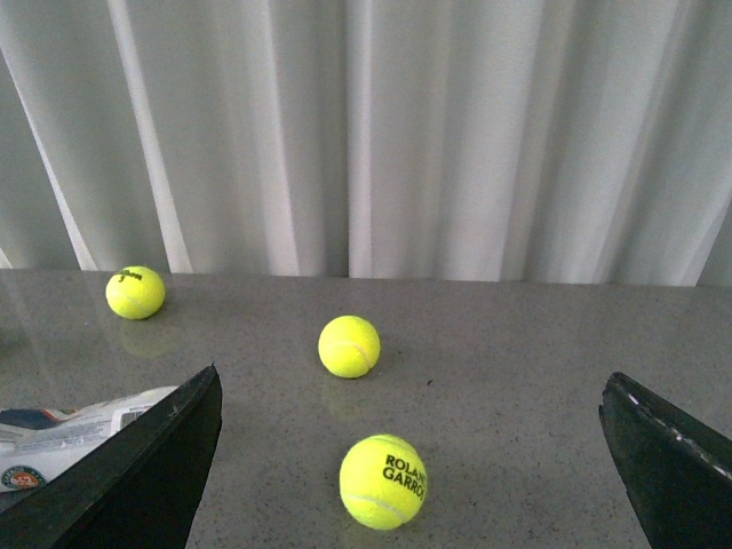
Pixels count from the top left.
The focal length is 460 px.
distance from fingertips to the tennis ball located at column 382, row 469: 25.6 centimeters
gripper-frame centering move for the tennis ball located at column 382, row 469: 0.3 centimeters to the right / 21.4 centimeters down
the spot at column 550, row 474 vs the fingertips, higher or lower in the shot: lower
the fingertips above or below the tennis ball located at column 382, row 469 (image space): above
